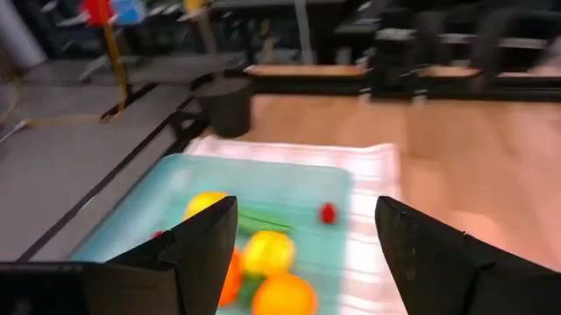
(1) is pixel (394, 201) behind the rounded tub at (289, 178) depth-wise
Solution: no
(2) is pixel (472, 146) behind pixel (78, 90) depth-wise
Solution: no
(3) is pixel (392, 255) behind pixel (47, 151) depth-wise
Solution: no
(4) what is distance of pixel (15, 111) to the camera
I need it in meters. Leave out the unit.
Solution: 2.9
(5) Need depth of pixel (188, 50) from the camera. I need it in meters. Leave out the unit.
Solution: 3.5
